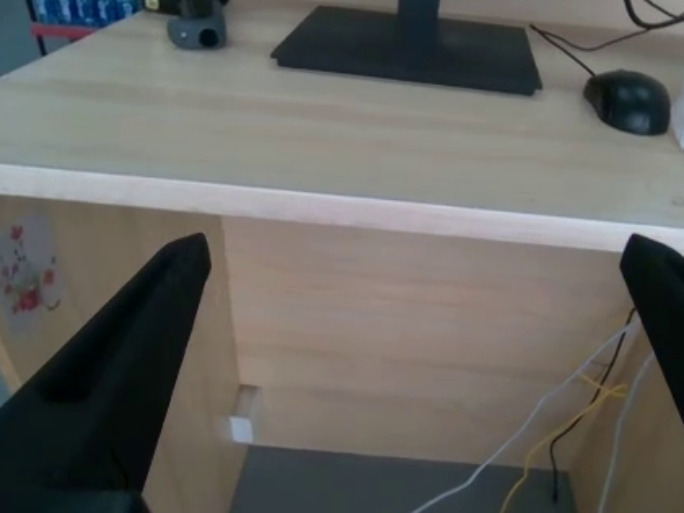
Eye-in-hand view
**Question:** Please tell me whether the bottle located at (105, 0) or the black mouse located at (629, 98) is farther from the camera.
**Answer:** the bottle

